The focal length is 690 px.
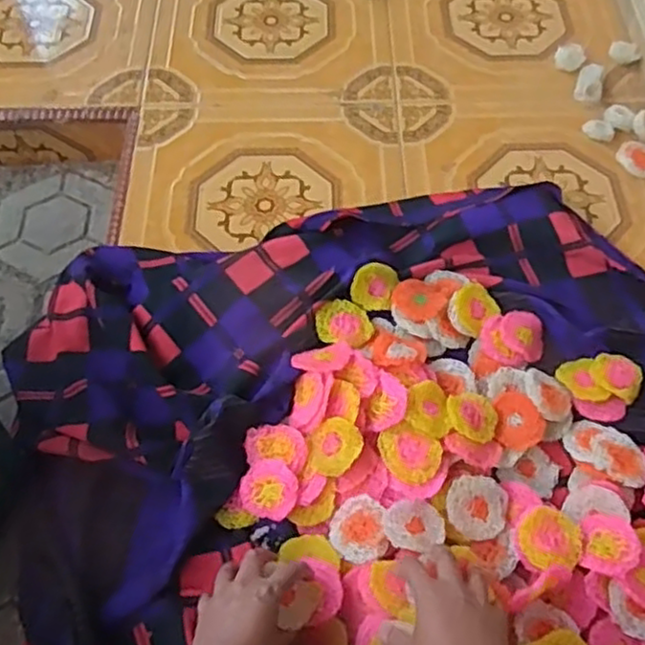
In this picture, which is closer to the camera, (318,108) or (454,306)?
(454,306)

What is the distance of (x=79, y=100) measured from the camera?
104.8 cm

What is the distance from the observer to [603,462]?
72.9 cm

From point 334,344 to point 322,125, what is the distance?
389 millimetres

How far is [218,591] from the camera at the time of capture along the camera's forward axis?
624 mm

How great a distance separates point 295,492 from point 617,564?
1.049ft

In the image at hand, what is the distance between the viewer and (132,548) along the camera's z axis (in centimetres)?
70.6

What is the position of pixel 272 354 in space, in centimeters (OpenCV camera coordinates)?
(-5.7, 3.6, 78.6)

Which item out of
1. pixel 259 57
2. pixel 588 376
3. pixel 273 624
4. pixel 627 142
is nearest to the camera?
pixel 273 624

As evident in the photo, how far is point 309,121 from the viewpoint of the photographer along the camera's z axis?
101.9 centimetres

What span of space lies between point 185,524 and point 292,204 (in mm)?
455

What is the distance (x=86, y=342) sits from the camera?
83.3cm

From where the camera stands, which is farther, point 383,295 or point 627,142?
point 627,142

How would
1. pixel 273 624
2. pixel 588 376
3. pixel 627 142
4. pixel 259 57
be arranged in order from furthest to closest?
pixel 259 57 > pixel 627 142 > pixel 588 376 > pixel 273 624

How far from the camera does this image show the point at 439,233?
2.919ft

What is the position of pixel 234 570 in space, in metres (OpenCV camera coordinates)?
(-0.082, 0.233, 0.647)

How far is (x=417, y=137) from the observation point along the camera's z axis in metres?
1.006

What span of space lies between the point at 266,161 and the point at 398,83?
0.248 meters

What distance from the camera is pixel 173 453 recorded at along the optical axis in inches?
29.97

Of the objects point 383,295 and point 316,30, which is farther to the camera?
point 316,30

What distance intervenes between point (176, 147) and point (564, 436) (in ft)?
2.146

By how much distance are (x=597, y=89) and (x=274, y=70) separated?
483 mm

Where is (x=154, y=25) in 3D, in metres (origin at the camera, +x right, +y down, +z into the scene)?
(-0.272, -0.481, 1.118)
